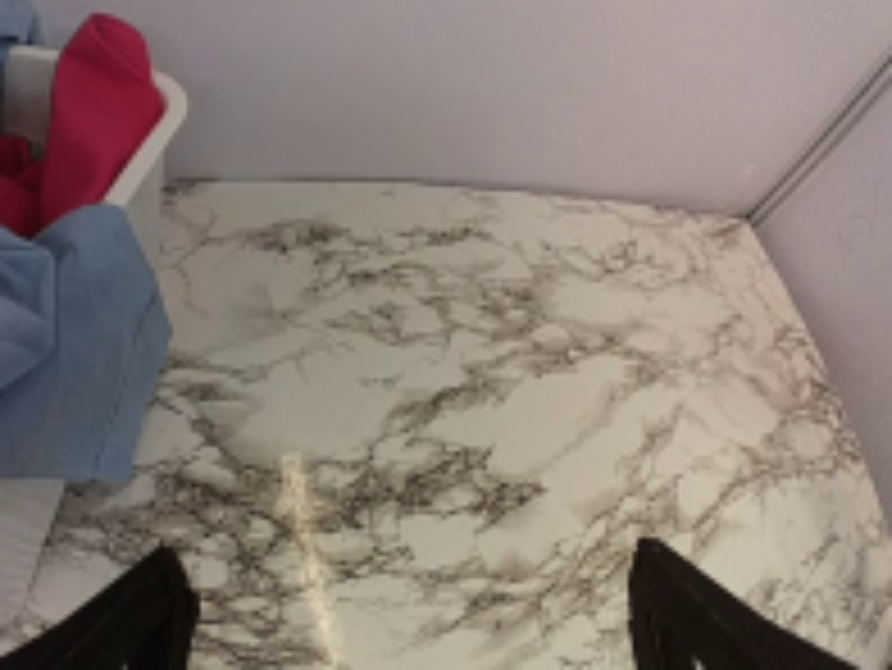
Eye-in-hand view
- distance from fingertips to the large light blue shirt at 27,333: 13.7 centimetres
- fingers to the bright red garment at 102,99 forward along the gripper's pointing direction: 20.4 centimetres
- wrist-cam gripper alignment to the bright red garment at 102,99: left 16.7 centimetres, then up 8.9 centimetres
